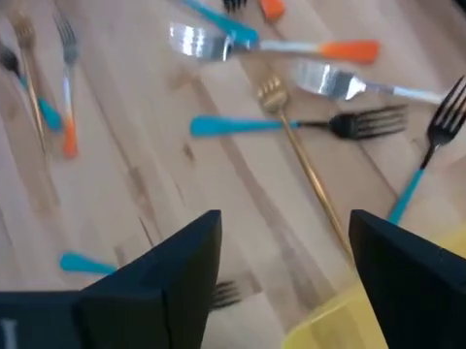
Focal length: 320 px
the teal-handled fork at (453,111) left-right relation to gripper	Right
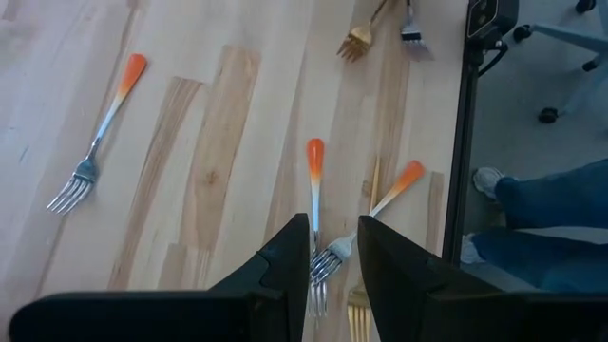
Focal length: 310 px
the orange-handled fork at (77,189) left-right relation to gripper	Left
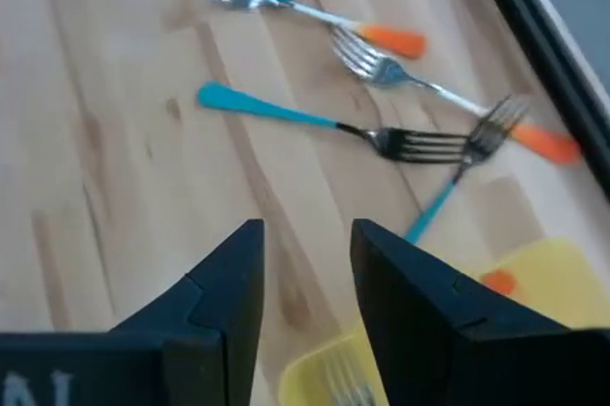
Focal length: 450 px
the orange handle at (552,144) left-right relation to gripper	Right
